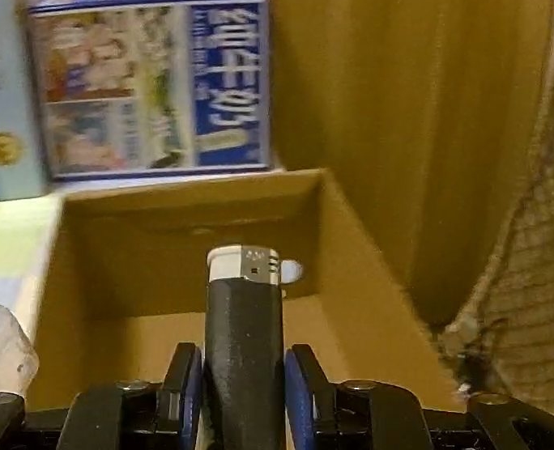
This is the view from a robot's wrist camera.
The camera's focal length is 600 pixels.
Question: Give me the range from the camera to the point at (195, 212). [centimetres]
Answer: 47.2 cm.

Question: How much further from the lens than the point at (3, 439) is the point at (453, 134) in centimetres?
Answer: 83.4 cm.

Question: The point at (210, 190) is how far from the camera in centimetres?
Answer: 46.5 cm.

